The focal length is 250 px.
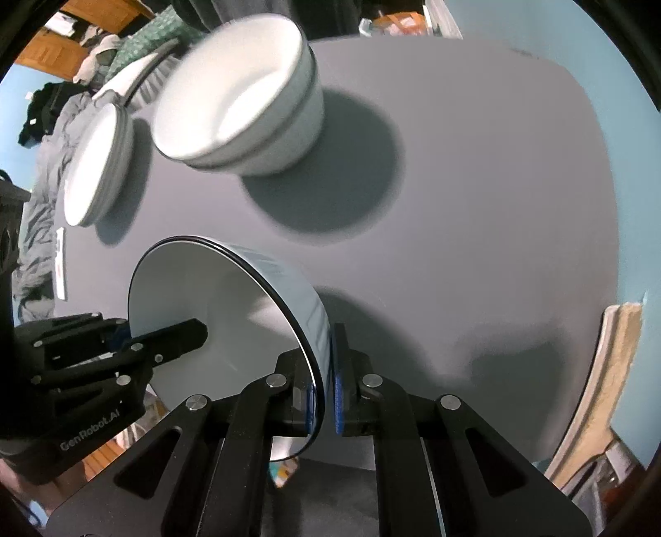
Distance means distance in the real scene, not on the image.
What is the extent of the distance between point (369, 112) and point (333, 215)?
79 millimetres

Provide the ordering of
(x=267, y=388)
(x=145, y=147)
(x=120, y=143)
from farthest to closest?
(x=145, y=147)
(x=120, y=143)
(x=267, y=388)

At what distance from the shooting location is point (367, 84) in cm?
15.0

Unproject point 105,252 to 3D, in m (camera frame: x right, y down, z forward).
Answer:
(-0.291, -0.022, 0.255)

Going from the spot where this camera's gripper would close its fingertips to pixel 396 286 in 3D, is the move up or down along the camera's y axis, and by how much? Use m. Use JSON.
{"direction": "up", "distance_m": 0.026}

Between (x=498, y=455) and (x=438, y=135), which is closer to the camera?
(x=498, y=455)

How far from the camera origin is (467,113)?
0.131 meters

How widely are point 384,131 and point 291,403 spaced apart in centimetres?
16.3

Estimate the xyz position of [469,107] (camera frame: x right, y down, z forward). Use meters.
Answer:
(0.104, -0.112, 0.129)

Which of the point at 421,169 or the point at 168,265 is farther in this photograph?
the point at 421,169

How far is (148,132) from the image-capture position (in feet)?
0.729

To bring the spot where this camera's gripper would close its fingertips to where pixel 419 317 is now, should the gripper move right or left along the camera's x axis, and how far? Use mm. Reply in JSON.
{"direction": "right", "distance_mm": 60}

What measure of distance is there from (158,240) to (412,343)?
241 mm

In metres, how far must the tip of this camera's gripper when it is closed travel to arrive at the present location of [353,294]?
0.043

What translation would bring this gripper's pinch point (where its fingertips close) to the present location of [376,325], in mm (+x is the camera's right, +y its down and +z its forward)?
(34, -1, 28)

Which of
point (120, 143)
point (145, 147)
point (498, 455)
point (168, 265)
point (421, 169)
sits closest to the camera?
point (498, 455)

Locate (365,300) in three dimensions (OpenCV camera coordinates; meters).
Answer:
(0.028, 0.019, 0.159)

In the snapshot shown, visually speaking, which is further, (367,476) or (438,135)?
(367,476)

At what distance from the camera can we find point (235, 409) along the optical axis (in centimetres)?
6.4

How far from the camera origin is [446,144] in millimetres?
138

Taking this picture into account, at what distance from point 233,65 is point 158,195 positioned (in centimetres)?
15.8

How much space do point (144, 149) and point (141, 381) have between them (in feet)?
0.837

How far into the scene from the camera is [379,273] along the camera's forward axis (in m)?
0.157

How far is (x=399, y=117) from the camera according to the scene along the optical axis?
0.146 m

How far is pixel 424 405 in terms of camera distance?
69 millimetres

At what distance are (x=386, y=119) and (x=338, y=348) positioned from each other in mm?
147

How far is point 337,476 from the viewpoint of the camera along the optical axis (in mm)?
173
